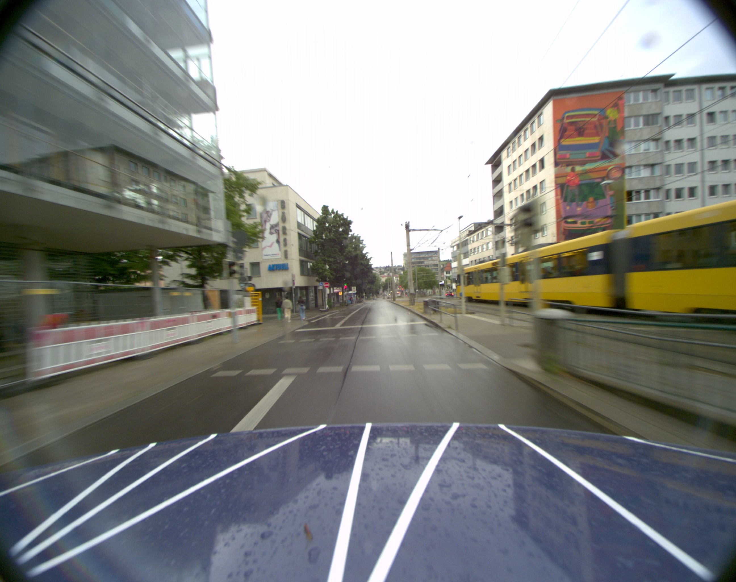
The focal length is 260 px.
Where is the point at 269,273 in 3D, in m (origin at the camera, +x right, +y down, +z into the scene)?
(-10.69, -2.19, 27.53)

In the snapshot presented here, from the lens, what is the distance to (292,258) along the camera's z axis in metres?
27.2

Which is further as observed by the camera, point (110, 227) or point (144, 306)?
point (144, 306)

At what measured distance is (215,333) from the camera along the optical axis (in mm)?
10755

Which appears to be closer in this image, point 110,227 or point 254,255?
point 110,227

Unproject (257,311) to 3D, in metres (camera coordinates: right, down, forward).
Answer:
(-7.04, 1.07, 16.34)

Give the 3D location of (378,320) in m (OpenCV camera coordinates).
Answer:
(0.59, 1.68, 16.43)

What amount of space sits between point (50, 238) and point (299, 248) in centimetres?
1947

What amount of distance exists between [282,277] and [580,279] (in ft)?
80.4

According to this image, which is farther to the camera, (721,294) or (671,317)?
(671,317)

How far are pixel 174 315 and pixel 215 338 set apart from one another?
11.0 m

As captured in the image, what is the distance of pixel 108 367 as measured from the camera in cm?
608

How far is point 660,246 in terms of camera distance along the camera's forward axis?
8139 millimetres

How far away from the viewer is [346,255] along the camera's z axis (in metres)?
30.4

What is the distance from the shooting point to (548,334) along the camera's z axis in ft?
14.1

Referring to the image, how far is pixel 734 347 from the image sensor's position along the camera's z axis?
20.9 feet

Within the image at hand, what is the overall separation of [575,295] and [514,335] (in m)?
5.28

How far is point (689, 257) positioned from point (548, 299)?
504 cm

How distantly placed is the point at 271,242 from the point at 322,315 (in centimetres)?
1031

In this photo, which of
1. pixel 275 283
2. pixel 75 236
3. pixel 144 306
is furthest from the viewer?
pixel 275 283

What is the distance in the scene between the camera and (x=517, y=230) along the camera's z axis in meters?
5.06

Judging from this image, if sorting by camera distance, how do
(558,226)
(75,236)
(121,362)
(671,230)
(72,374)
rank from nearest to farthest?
(72,374), (121,362), (671,230), (75,236), (558,226)

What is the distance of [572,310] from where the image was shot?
476 inches
